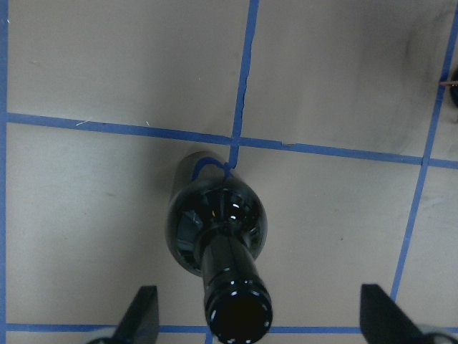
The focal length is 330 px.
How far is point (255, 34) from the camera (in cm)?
35.5
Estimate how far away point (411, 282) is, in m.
0.450
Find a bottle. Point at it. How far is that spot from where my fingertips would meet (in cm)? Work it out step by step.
Where the fingertips would meet: pixel (256, 292), depth ≈ 16.0 cm
Bottle: pixel (217, 223), depth ≈ 19.9 cm
Forward = object depth − fingertip depth = 19.9 − 16.0 = 3.9 cm
Right of the fingertips ≈ -2.1 cm
Down from the fingertips ≈ -2.7 cm
Distance = √(forward² + right² + down²) = √(3.9² + (-2.1)² + (-2.7)²) = 5.2 cm
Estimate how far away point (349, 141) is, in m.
0.396
